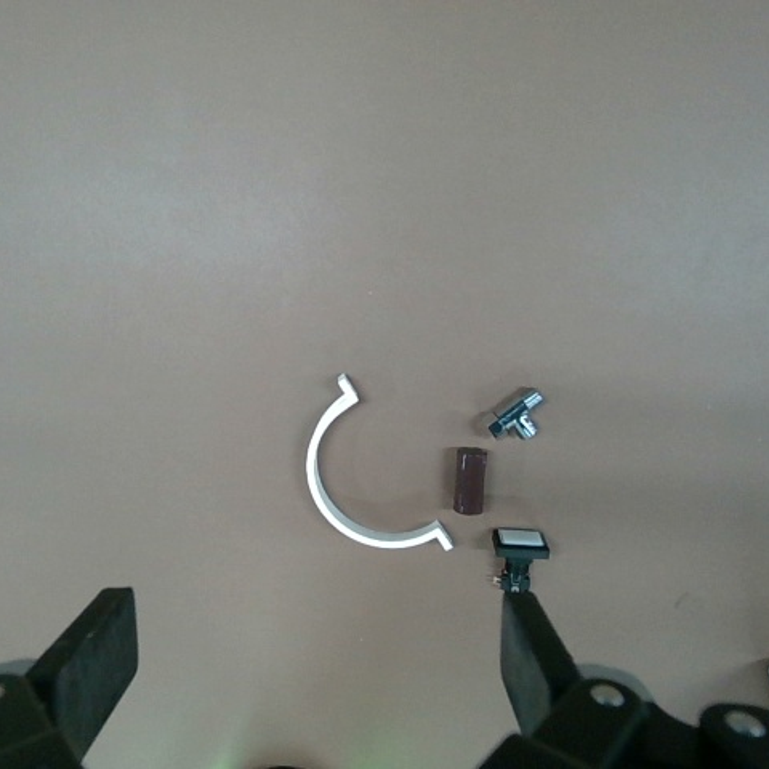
**Question:** Would a move to the left bring the gripper in line with the brown cylinder?
[A] No
[B] Yes
**Answer:** [A]

**Question:** What's the along-axis gap between the gripper tips and the brown cylinder?
[A] 42.5 cm
[B] 21.9 cm
**Answer:** [A]

